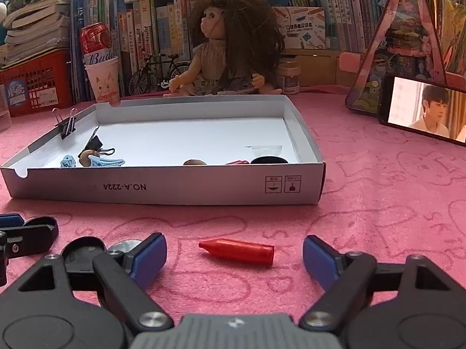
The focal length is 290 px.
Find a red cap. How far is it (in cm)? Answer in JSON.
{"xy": [222, 247], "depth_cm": 16.1}
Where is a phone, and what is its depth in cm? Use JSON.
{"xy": [419, 107], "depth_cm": 34.5}
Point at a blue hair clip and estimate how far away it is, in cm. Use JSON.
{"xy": [70, 160], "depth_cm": 26.7}
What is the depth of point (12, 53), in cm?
51.5
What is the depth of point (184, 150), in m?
0.31
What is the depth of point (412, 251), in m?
0.16
